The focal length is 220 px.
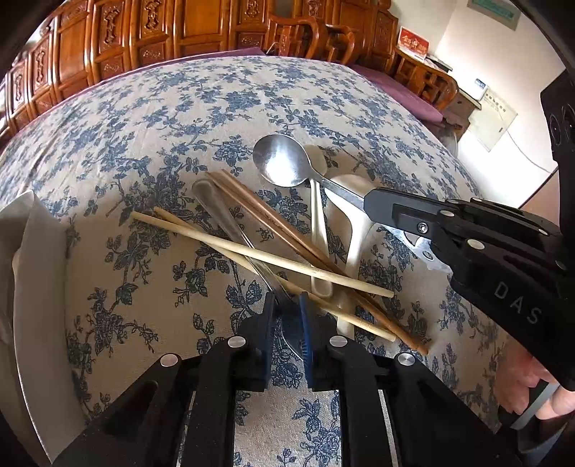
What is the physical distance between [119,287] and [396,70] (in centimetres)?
161.4

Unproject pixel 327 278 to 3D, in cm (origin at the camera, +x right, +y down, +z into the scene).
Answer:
(2.5, 2.1, 13.5)

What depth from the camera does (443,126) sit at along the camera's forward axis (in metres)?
0.829

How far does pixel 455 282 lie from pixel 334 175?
0.514ft

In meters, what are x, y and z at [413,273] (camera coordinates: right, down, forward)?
(0.103, 0.024, 0.159)

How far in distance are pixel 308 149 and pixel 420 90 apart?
124.4cm

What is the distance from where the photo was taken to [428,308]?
146 mm

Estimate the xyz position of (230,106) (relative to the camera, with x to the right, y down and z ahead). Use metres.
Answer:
(-0.072, -0.175, 0.235)

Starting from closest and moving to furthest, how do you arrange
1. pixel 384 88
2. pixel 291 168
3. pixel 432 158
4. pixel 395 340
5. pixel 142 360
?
pixel 142 360 < pixel 395 340 < pixel 291 168 < pixel 432 158 < pixel 384 88

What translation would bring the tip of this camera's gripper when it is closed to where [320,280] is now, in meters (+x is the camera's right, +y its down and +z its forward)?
(0.022, -0.012, 0.010)

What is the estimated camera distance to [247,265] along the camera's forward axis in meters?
0.138

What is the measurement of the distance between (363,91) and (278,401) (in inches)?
20.04

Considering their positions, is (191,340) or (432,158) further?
(432,158)

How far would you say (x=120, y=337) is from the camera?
0.328 feet

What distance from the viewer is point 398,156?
0.243 meters

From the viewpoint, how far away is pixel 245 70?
0.318 meters

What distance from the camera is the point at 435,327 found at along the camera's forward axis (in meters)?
0.139

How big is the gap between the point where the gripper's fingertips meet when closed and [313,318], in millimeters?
39

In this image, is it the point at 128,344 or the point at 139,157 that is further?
the point at 139,157

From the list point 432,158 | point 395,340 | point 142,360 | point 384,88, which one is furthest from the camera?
point 384,88

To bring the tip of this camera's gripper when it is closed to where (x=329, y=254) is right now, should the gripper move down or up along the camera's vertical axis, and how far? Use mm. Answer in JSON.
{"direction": "up", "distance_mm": 28}

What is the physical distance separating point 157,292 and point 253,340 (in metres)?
0.080

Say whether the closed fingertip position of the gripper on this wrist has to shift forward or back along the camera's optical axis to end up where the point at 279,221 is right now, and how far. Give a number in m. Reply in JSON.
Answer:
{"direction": "forward", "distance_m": 0.025}

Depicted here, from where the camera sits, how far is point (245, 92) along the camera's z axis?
262 millimetres

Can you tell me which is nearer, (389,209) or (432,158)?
(389,209)

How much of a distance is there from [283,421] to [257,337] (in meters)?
0.068

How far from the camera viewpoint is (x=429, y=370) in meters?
0.055
